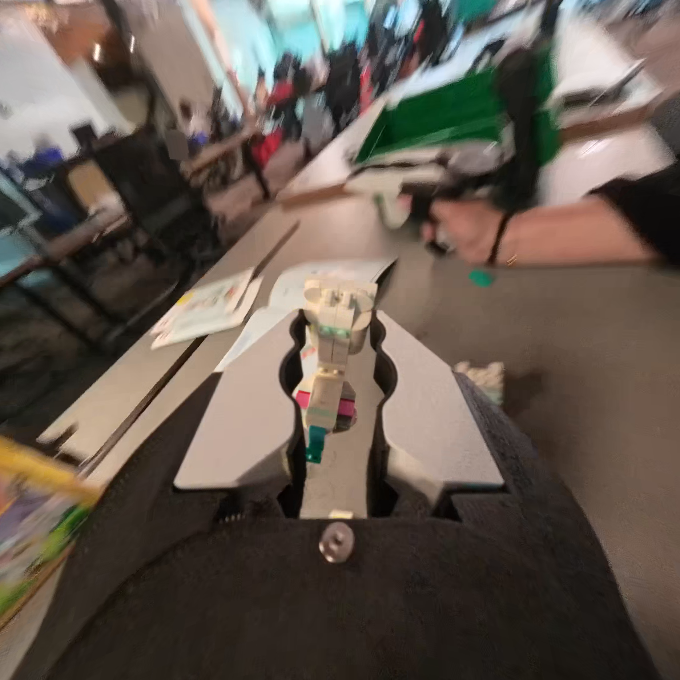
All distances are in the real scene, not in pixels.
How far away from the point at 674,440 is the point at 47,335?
4.079m

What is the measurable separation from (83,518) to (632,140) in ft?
2.718

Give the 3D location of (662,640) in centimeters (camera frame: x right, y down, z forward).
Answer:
(14.6, 13.7, 13.2)

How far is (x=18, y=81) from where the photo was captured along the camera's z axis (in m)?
4.407

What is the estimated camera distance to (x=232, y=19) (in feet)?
16.465

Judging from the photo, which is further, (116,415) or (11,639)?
(116,415)

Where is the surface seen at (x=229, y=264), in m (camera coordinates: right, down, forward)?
(-0.247, -0.168, 0.651)

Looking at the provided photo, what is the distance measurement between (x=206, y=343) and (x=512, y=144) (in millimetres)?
445

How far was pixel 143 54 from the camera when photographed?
4.962 m

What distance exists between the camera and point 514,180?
297mm

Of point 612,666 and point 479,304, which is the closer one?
point 612,666

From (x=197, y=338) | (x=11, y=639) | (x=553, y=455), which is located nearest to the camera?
(x=553, y=455)

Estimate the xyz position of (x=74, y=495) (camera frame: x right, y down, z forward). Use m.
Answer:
(-0.240, 0.140, 0.262)

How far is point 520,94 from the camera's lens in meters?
0.246

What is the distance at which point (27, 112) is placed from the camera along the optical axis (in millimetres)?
4653

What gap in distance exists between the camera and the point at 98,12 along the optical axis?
14.645 ft

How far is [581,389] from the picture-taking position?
0.720 feet

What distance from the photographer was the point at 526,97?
24.7 cm

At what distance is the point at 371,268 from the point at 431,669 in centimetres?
40.1

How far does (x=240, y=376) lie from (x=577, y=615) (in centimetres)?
8.7

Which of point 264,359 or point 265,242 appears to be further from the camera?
point 265,242

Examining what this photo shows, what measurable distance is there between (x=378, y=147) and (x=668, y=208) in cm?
46.4

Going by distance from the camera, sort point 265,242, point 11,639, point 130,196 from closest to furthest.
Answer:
point 11,639 < point 265,242 < point 130,196
